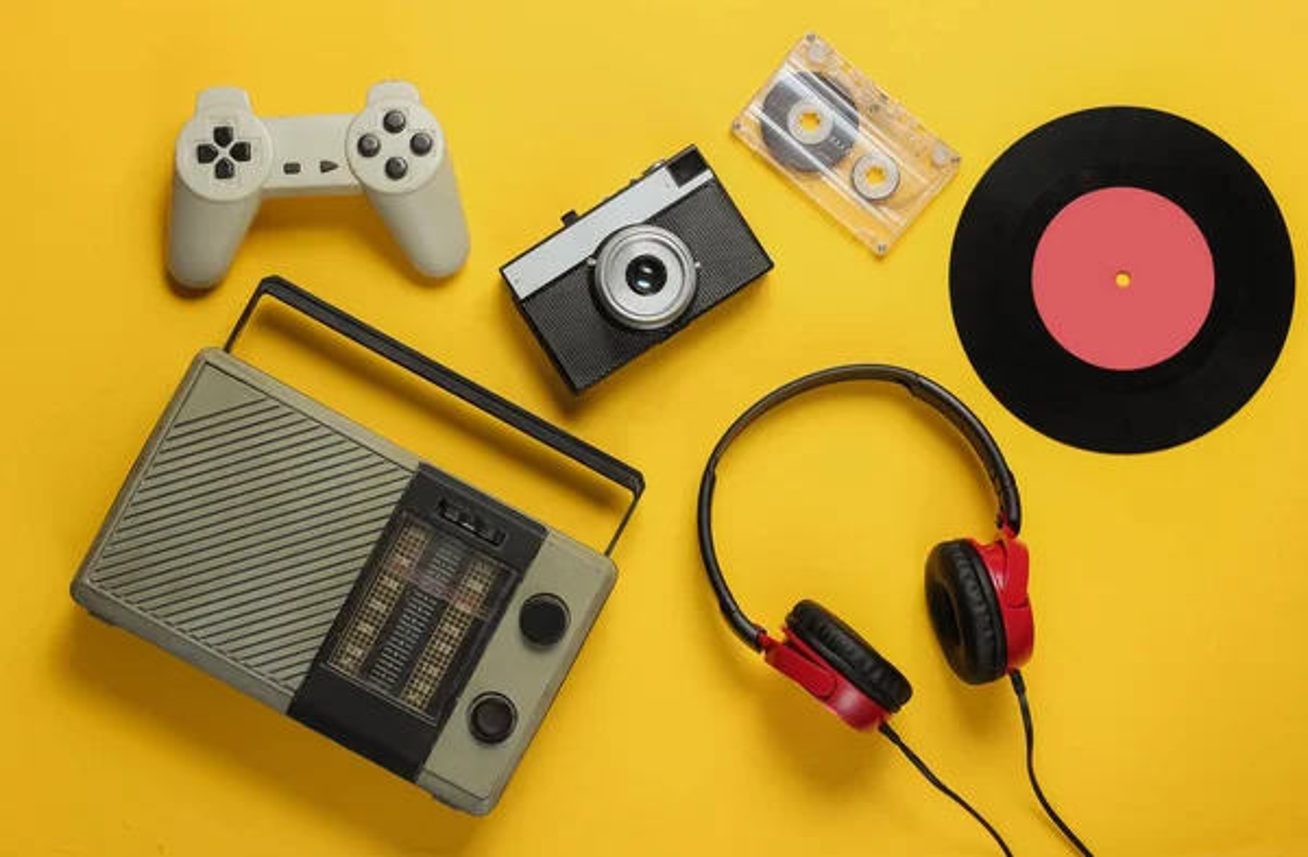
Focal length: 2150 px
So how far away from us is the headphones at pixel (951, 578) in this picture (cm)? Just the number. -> 104.1
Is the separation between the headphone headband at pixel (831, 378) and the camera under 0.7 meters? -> no
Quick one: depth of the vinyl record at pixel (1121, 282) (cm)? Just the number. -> 110.9
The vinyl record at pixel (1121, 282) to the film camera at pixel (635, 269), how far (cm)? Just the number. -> 25.2
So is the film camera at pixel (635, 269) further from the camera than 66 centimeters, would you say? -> yes
